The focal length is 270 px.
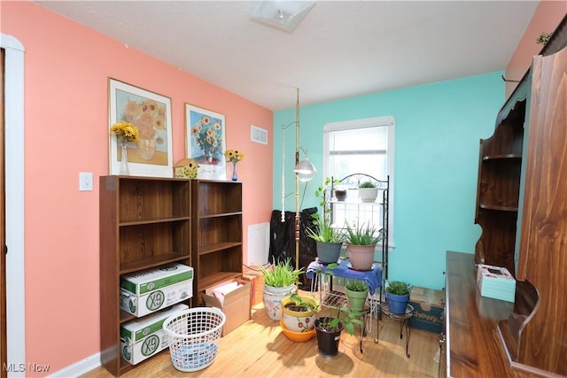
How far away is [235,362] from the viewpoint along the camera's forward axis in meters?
2.00

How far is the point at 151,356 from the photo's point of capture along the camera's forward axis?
202cm

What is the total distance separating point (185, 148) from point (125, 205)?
752 millimetres

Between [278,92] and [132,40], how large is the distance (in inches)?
59.1

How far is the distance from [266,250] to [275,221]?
410mm

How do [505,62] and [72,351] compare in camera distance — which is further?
[505,62]

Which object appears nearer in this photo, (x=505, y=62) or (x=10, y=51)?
(x=10, y=51)

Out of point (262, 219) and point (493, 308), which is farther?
point (262, 219)

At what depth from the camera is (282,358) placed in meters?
2.06

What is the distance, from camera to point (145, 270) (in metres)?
2.12

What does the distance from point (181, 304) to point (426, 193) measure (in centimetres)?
259

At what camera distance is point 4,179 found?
153 cm

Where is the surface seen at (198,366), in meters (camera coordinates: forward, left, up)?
(1.90, 0.61, -1.28)

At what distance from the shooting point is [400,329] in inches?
97.7

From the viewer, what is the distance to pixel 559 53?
733 mm

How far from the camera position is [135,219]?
2127 millimetres

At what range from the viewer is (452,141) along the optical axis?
2.63 meters

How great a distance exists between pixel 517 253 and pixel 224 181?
7.32 feet

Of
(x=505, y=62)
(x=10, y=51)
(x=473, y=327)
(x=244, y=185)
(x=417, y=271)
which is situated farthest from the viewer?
(x=244, y=185)

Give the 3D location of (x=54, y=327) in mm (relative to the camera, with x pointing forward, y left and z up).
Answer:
(1718, 1483, -895)

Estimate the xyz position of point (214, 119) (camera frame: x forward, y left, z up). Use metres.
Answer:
(2.84, 0.74, 0.75)

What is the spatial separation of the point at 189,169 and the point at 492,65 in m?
2.80

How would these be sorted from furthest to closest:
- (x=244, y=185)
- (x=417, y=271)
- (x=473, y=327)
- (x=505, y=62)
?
(x=244, y=185) > (x=417, y=271) > (x=505, y=62) > (x=473, y=327)
